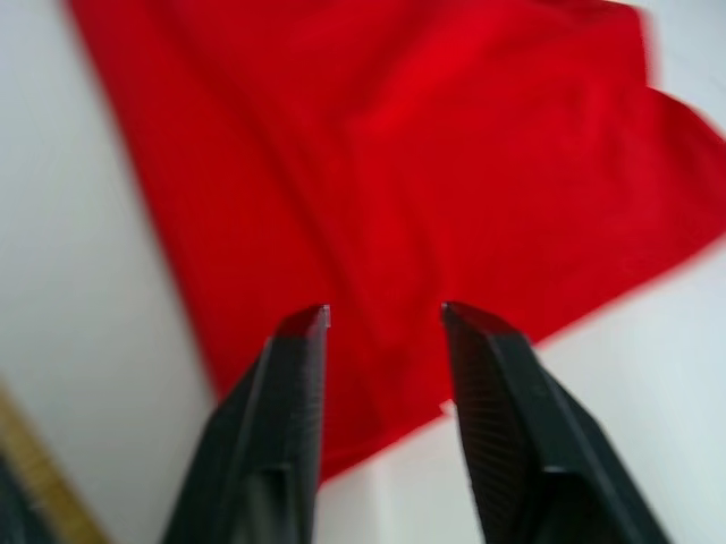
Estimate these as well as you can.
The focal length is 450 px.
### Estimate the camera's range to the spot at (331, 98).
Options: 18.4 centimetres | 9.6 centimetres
18.4 centimetres

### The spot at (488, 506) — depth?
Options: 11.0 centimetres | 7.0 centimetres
7.0 centimetres

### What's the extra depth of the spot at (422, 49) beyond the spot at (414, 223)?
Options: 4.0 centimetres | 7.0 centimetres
4.0 centimetres

